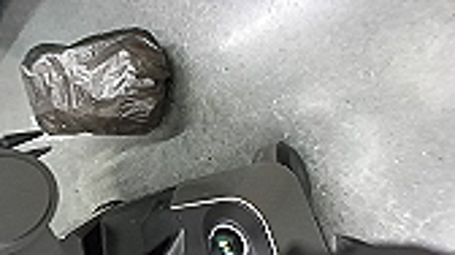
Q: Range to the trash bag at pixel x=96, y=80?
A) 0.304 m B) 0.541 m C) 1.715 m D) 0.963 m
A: B)
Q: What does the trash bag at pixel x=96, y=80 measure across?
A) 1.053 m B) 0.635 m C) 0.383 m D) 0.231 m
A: D)
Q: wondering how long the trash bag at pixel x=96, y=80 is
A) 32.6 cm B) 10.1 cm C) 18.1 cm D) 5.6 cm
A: A)
